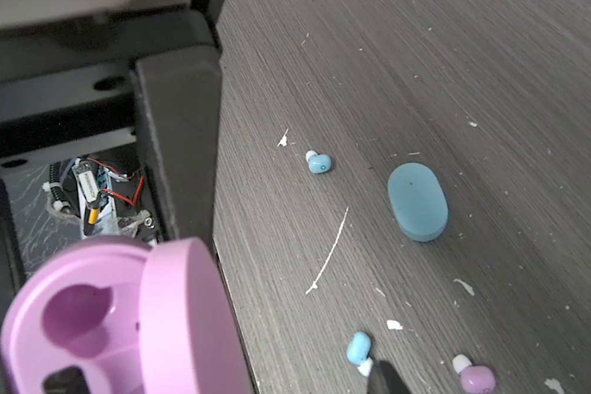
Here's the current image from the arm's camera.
**Question:** For a 10 centimeters opening, is the blue oval case at column 417, row 197 narrow enough?
(A) Yes
(B) No
**Answer:** A

**Question:** What's the biggest dimension of the blue oval case at column 417, row 197?
(A) 6.0 centimeters
(B) 1.9 centimeters
(C) 3.4 centimeters
**Answer:** A

**Question:** Between the pink charging case at column 108, row 289 and the blue oval case at column 417, row 197, what's closest to the camera?
(A) the pink charging case
(B) the blue oval case
**Answer:** A

